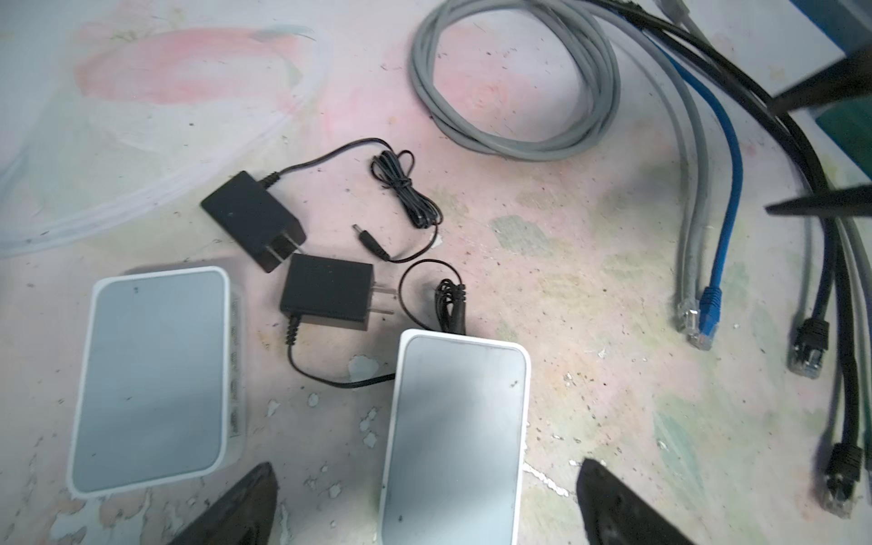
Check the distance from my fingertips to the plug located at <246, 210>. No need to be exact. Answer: 7 inches
